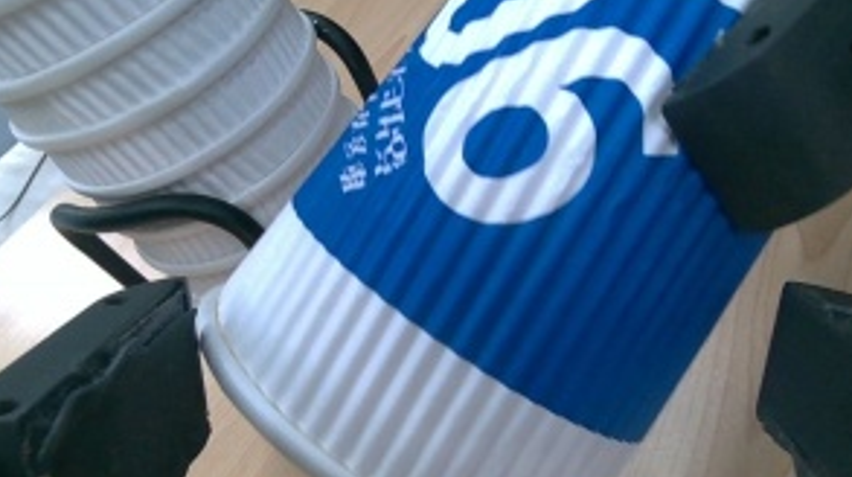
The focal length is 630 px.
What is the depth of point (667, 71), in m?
0.065
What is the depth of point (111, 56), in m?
0.126
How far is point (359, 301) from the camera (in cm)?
7.2
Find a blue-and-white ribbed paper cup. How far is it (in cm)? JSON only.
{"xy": [460, 315], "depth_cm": 6.9}
